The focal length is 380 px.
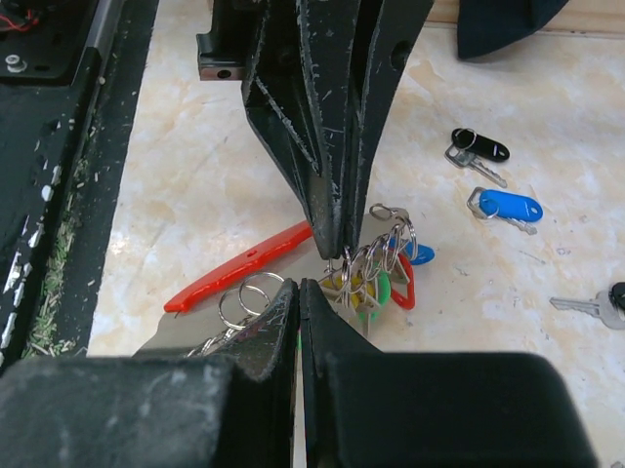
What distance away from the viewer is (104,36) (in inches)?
13.25

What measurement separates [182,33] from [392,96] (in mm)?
283

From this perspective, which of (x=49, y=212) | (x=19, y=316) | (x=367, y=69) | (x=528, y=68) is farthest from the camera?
(x=528, y=68)

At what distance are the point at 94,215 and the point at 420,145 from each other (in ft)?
0.82

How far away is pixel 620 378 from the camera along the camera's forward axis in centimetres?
23.2

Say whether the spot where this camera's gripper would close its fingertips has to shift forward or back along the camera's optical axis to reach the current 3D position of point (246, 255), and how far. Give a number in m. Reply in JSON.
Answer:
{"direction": "forward", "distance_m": 0.090}

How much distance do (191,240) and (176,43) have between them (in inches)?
7.74

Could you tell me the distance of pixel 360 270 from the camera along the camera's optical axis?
0.578 ft

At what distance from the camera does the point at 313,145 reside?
147mm

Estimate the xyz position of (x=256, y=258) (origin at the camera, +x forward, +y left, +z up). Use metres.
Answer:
(0.232, 0.034, -0.013)

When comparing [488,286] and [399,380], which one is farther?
[488,286]

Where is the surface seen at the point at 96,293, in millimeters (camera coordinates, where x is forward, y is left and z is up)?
(241, 137, -36)

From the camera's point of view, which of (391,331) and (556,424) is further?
(391,331)

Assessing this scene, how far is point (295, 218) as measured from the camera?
263 millimetres

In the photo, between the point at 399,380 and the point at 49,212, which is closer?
the point at 399,380

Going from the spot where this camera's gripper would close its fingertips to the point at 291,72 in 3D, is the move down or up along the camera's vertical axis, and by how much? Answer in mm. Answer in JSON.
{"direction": "up", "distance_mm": 86}

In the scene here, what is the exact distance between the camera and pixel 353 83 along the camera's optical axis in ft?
0.43

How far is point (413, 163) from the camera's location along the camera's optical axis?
29.5 centimetres

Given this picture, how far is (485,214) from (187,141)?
22.6 cm

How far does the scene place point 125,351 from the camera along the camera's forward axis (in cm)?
21.3

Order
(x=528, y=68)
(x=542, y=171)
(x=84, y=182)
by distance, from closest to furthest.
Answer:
(x=84, y=182), (x=542, y=171), (x=528, y=68)

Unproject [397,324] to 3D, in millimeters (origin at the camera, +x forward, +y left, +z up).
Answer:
(235, -53, -54)

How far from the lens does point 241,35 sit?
15.8 cm

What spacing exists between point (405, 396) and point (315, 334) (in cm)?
5.9

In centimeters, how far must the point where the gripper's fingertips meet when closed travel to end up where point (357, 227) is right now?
3.3

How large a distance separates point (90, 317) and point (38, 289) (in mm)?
37

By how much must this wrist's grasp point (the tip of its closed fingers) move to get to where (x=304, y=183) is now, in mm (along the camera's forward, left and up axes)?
(16, 0, 43)
